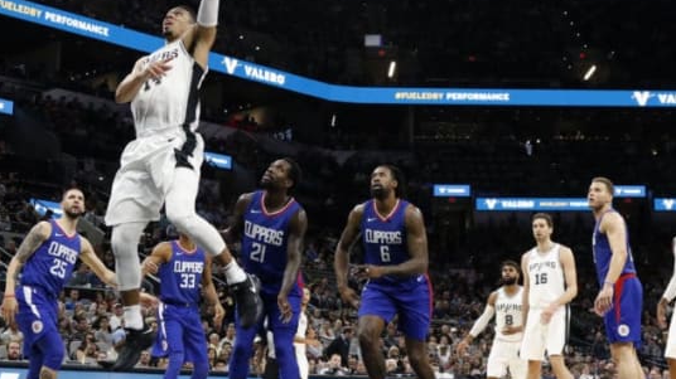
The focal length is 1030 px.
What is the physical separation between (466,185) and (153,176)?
95.9 ft

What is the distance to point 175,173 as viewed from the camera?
6642mm

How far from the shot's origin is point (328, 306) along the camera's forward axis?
2337 cm

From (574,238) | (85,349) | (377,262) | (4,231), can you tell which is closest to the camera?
(377,262)

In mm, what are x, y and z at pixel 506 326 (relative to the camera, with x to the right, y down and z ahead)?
(2108, 1721, 12942)

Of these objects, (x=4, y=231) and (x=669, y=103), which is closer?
(x=4, y=231)

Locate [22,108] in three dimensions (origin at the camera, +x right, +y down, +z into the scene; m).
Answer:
(-8.88, -2.27, 29.11)

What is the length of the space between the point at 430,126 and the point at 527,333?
2994 cm

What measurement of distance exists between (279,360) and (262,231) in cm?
106

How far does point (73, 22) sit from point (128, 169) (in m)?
24.1

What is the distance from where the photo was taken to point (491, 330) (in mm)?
25263

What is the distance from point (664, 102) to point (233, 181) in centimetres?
1561

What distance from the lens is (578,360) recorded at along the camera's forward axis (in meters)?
22.0

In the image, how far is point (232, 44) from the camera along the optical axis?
3451cm

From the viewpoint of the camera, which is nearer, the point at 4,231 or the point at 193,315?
the point at 193,315

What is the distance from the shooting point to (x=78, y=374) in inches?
443

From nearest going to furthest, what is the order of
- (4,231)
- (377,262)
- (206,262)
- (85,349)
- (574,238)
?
(377,262)
(206,262)
(85,349)
(4,231)
(574,238)

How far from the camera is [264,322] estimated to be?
869 cm

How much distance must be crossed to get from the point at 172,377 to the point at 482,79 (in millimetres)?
28940

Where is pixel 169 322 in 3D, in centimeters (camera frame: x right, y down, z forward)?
(-167, 133, 1031)

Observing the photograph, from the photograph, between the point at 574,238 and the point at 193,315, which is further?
the point at 574,238

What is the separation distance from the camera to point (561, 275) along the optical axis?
1103 centimetres

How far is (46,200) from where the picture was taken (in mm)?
25405
